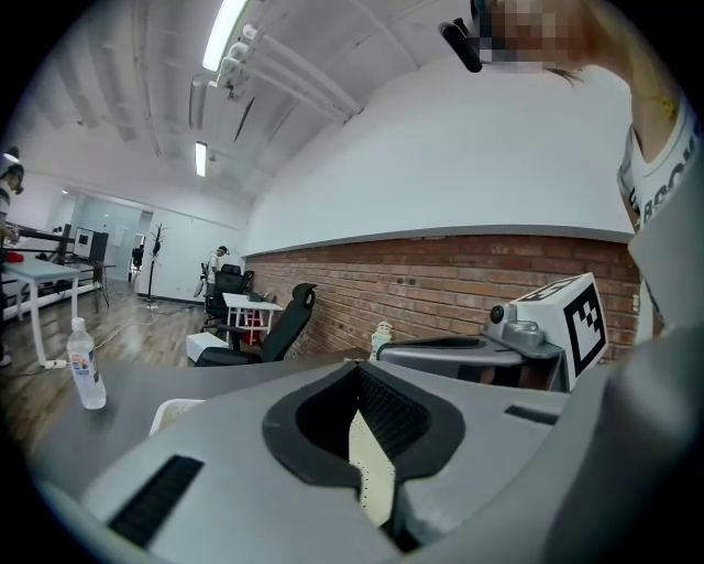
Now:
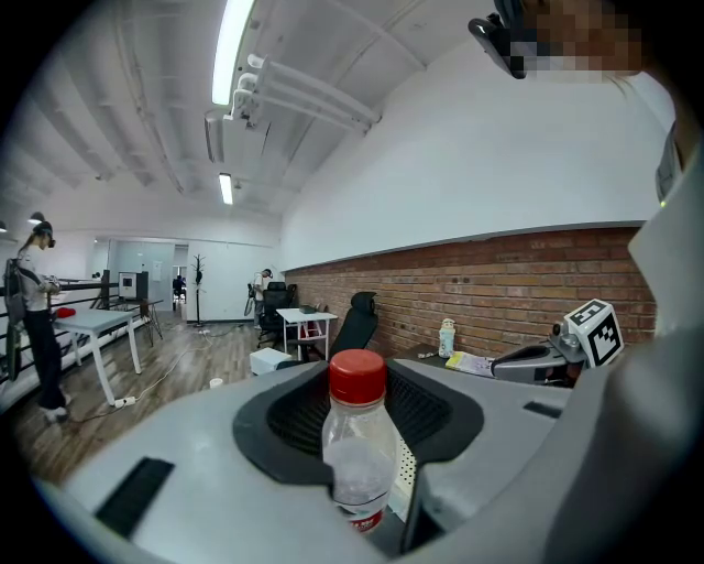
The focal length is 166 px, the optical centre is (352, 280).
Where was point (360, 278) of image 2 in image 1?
[309, 269]
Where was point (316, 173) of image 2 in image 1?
[293, 159]
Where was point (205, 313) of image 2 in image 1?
[156, 288]
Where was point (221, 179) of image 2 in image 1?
[197, 147]
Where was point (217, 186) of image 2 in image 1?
[192, 155]
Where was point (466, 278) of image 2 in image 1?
[413, 279]
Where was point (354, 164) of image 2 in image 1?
[327, 152]
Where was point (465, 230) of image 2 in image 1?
[416, 223]
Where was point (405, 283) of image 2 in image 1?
[350, 279]
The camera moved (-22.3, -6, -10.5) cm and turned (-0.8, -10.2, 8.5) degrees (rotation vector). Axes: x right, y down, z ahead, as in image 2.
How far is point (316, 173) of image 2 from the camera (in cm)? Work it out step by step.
Same point in image 1: (293, 159)
Lens distortion: too large to triangulate
Depth ≈ 257.4 cm
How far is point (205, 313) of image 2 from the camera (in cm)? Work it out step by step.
Same point in image 1: (156, 288)
Lens distortion: too large to triangulate
Depth ≈ 336.9 cm
